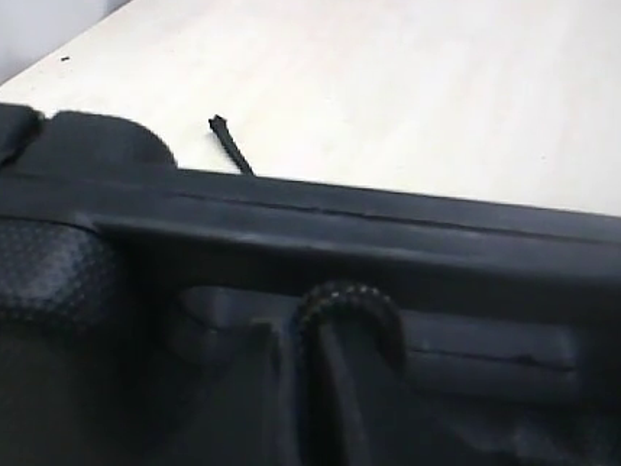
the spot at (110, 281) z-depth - 114 millimetres
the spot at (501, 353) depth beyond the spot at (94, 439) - 21 millimetres
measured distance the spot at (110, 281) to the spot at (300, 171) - 379 millimetres
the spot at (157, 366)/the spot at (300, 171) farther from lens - the spot at (300, 171)
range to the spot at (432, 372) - 147 millimetres
